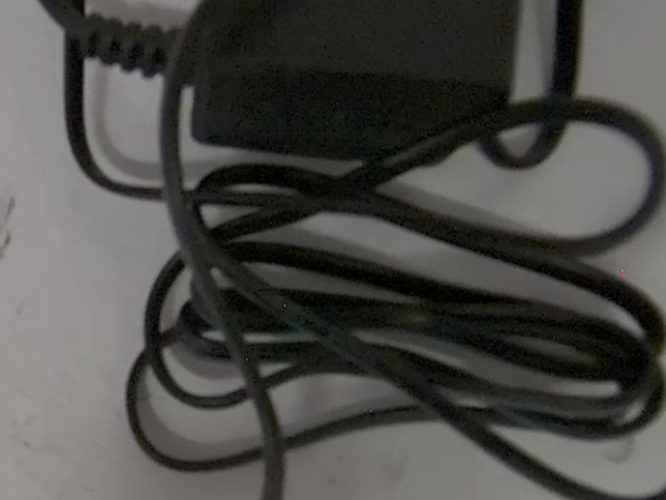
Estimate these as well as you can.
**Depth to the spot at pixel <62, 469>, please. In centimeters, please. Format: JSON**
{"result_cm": 9.3}

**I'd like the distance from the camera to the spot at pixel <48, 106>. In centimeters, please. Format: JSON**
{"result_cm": 10.3}

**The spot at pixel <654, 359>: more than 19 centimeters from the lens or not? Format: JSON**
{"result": false}

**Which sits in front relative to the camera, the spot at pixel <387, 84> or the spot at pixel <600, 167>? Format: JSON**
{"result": "spot at pixel <387, 84>"}

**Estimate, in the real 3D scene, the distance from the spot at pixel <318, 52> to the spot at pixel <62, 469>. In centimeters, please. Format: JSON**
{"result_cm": 6.1}

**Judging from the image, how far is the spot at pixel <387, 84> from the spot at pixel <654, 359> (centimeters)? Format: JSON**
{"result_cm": 4.9}

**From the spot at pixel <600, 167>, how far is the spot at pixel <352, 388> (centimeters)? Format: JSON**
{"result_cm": 4.4}

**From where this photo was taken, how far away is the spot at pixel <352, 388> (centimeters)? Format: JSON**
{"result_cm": 10.4}

